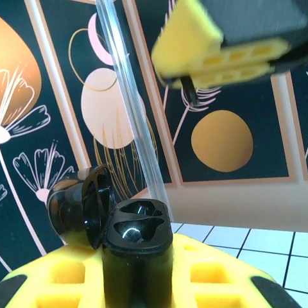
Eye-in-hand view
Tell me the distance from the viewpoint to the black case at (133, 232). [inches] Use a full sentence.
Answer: From the lens, the black case at (133, 232) is about 2.8 inches away.
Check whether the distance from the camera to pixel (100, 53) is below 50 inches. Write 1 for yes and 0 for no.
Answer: 1
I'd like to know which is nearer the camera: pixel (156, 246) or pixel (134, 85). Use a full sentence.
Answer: Out of pixel (156, 246) and pixel (134, 85), closest to the camera is pixel (156, 246).
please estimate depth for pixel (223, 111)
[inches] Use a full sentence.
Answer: The camera sees pixel (223, 111) at a depth of 27.9 inches.
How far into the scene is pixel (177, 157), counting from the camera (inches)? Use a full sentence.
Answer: The camera is separated from pixel (177, 157) by 32.7 inches.
